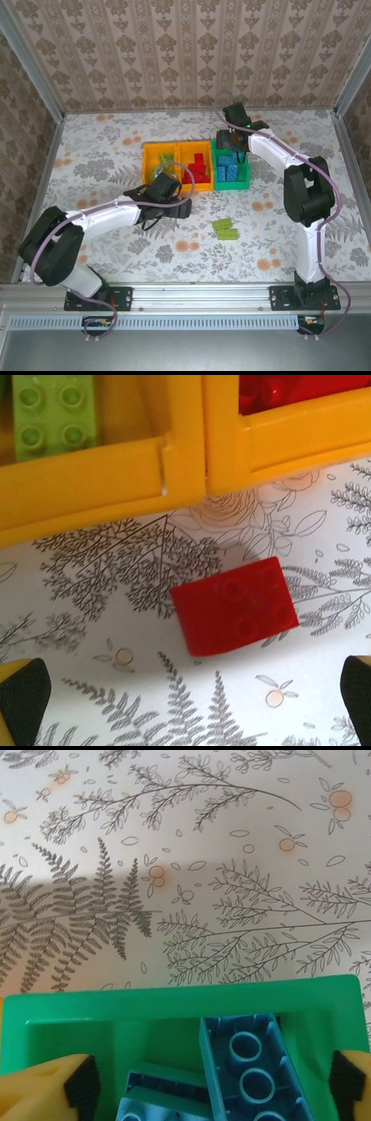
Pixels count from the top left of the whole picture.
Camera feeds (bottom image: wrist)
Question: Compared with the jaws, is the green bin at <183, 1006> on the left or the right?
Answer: Left, no doubt.

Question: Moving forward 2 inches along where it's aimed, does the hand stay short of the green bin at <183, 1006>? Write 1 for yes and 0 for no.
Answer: 0

